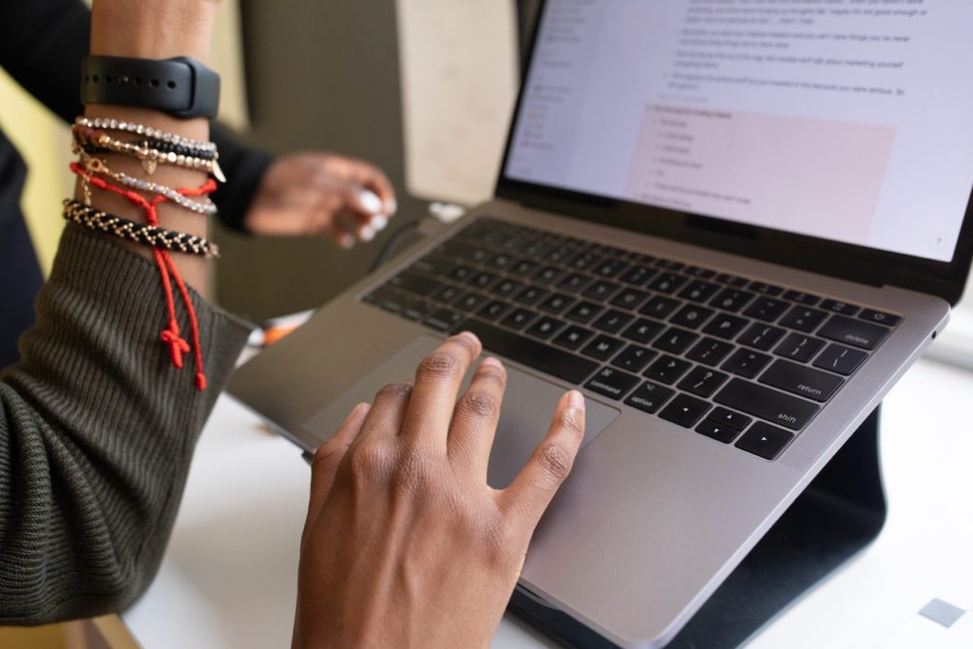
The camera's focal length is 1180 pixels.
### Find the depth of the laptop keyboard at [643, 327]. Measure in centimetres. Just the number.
55.0

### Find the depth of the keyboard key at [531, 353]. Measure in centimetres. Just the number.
56.0

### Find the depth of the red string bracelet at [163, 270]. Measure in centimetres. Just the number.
51.7

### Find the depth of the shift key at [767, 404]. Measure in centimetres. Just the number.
48.4

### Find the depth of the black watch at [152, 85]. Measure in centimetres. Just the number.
51.3

